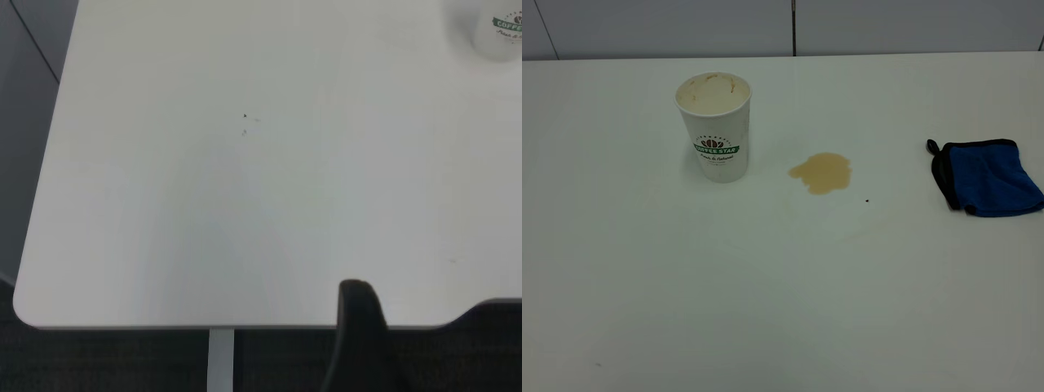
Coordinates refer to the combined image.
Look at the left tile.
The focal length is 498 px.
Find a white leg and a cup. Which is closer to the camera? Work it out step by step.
White leg: pixel (220, 360), depth ≈ 126.7 cm
Cup: pixel (499, 33), depth ≈ 55.7 cm
Comparison: 55.7 < 126.7
Closer: cup
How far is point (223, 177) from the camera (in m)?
0.530
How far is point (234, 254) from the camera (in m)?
0.492
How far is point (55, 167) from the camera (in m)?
0.544
